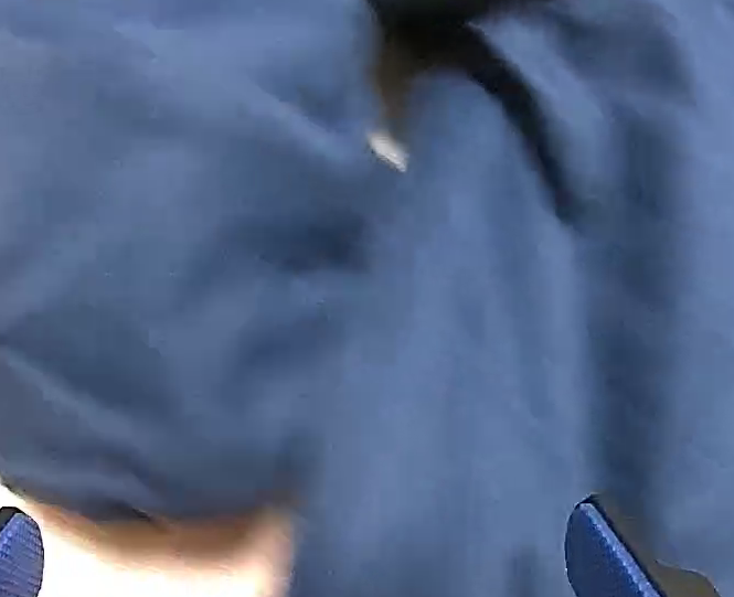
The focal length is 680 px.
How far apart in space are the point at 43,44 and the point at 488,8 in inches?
5.35

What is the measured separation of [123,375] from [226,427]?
0.027 metres

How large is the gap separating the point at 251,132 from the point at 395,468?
8.6 centimetres

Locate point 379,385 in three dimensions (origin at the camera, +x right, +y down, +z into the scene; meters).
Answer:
(0.003, 0.022, 0.170)

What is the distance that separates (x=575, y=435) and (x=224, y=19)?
0.453ft

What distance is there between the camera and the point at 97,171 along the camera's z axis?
0.135 m

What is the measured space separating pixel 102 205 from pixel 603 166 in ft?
0.461

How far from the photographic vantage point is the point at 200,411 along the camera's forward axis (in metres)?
0.148

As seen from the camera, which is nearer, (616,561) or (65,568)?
(616,561)

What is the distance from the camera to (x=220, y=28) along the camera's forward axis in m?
0.145

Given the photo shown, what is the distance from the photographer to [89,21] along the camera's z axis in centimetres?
13.4

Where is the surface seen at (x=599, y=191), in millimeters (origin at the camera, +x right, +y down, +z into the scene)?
(70, -32, 192)

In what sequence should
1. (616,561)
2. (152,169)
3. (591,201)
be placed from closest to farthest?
(616,561)
(152,169)
(591,201)

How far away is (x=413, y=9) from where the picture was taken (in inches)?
7.97

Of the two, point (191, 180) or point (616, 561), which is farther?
point (191, 180)

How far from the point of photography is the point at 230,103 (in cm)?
14.3

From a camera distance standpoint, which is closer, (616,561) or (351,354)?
(616,561)

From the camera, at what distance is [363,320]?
17.8cm

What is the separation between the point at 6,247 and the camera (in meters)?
0.133

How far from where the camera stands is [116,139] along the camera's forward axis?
13.5 centimetres

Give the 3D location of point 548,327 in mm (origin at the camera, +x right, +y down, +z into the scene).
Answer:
(51, 8, 185)

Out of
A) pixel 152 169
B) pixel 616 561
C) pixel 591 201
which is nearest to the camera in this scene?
pixel 616 561

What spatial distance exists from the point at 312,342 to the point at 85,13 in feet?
0.318
